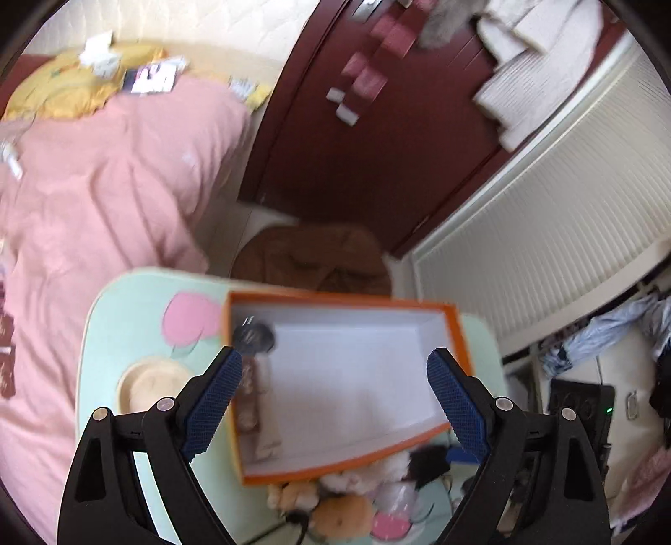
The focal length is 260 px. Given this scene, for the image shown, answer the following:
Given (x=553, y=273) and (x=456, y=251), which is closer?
(x=553, y=273)

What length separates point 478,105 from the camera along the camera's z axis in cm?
57.6

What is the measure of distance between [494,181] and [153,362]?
1.055 m

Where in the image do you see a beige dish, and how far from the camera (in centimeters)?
(146, 385), 17.6 centimeters

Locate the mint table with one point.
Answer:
(105, 335)

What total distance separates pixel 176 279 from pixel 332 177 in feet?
2.638

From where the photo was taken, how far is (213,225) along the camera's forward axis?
92.6cm

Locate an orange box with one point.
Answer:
(454, 330)

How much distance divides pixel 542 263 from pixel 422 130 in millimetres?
559

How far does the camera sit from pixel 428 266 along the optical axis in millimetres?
1110

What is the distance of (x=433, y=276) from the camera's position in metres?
1.068

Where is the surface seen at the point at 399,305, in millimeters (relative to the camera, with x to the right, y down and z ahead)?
(63, 22, 247)

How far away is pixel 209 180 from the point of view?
0.454 meters

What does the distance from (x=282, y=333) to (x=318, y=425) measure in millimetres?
96

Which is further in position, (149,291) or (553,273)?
(553,273)

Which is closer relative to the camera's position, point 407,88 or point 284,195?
point 407,88

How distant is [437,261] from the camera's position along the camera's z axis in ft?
3.490

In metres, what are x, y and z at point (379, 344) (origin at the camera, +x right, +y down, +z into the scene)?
(0.051, 0.070, 0.285)

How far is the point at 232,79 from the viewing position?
0.572 meters

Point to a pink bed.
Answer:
(84,188)

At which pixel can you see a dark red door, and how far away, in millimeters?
(360, 128), 732 millimeters

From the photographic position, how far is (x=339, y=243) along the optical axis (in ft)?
2.695
